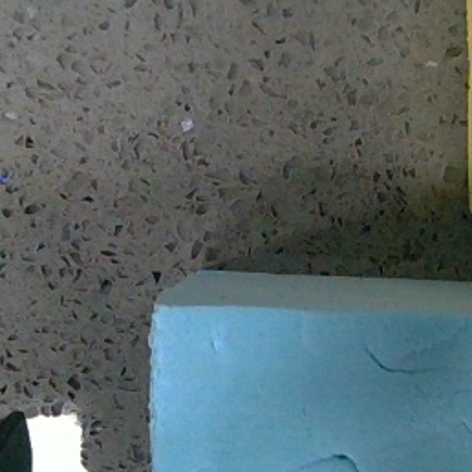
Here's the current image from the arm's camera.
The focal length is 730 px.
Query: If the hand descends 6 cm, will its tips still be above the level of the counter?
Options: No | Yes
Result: No
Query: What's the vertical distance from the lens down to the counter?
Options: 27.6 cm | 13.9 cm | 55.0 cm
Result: 13.9 cm
